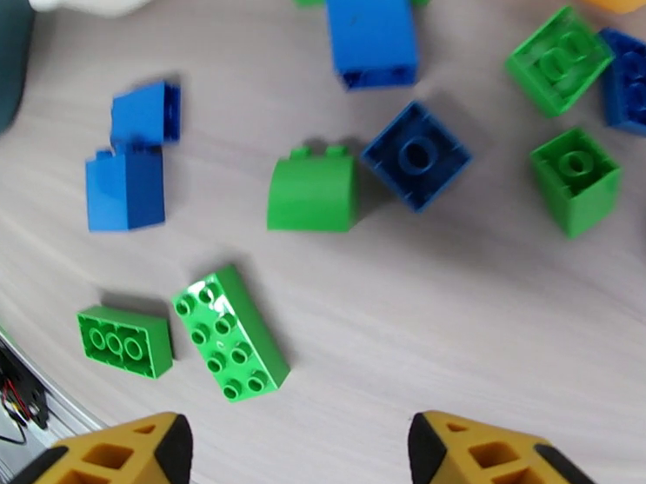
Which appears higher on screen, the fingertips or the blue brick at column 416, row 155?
the blue brick at column 416, row 155

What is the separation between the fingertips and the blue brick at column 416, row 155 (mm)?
about 104 mm

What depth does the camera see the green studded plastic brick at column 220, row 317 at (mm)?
about 166 mm

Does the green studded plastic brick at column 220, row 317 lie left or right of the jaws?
left

